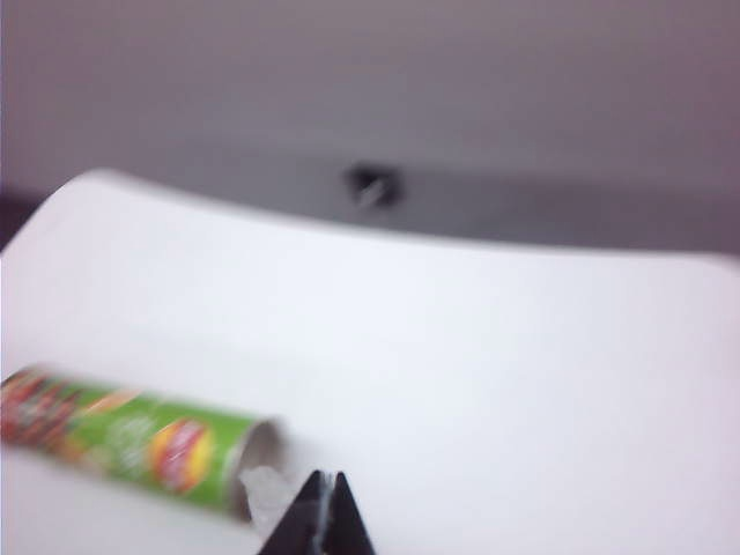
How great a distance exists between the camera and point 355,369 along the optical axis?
415mm

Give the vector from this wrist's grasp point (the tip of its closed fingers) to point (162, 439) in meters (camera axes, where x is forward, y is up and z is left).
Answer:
(0.240, -0.067, 0.127)

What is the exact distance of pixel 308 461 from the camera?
14.95 inches

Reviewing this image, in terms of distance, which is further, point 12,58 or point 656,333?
point 12,58

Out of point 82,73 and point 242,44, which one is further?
point 82,73

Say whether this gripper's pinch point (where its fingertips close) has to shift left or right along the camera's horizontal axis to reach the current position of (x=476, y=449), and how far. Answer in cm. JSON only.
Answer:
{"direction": "right", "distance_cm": 7.8}

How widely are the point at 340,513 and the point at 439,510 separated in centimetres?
28.7

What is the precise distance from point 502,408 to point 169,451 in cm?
22.3

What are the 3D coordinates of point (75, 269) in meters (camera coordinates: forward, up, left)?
(0.545, 0.006, 0.310)

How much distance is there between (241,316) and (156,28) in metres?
0.625

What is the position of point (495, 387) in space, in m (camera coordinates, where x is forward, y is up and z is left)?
(0.383, -0.082, -0.087)

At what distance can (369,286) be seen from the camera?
460 millimetres

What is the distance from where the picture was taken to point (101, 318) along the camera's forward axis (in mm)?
499

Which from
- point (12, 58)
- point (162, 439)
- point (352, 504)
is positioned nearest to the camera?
point (352, 504)

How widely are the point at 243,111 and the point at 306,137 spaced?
0.123 m

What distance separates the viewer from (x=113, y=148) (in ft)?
4.011

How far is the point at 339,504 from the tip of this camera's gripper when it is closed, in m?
0.011

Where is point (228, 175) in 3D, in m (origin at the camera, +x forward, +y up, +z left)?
(1.146, 0.219, 0.323)

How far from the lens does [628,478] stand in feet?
1.083

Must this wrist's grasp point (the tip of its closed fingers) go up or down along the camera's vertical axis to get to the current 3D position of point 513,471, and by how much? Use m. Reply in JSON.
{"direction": "down", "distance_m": 0.091}

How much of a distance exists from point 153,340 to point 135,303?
0.052 metres

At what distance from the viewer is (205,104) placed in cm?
97.0

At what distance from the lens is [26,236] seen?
0.592 m

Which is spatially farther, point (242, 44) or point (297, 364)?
point (242, 44)

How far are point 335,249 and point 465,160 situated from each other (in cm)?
44.4

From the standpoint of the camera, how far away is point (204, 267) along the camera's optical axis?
0.511 metres

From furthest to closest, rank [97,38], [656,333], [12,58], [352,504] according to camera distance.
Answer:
1. [12,58]
2. [97,38]
3. [656,333]
4. [352,504]
